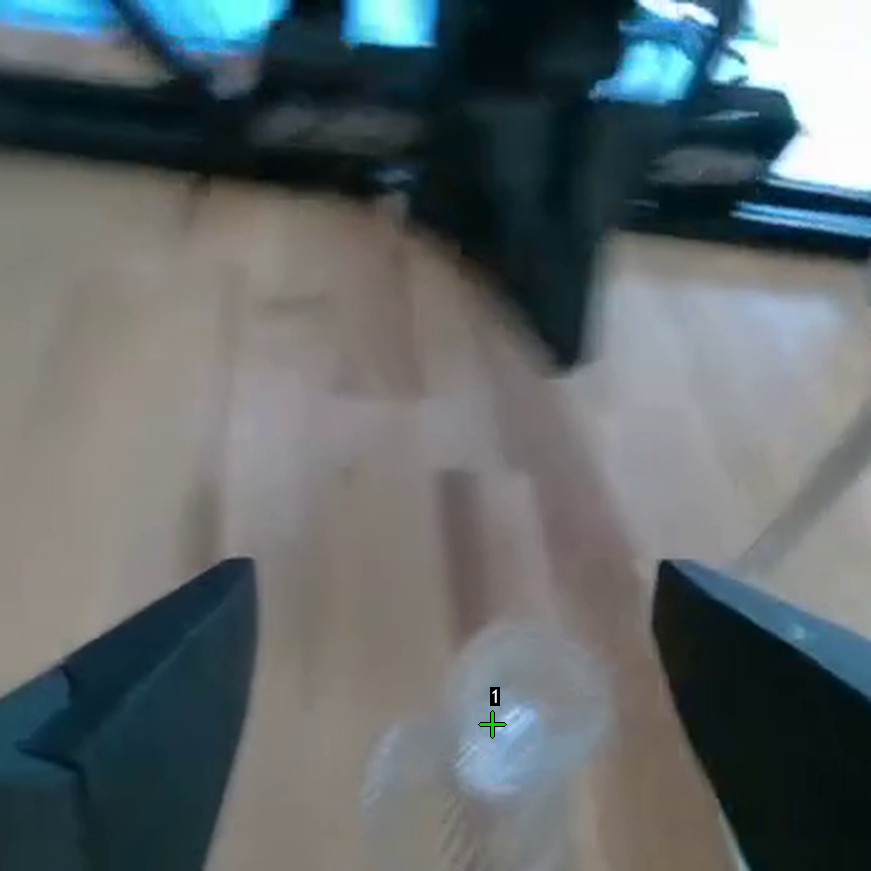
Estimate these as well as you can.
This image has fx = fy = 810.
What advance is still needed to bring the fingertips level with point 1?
Around 13.1 cm to go.
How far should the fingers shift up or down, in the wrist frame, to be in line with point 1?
A correction of 13.0 cm down.
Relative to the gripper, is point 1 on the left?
No
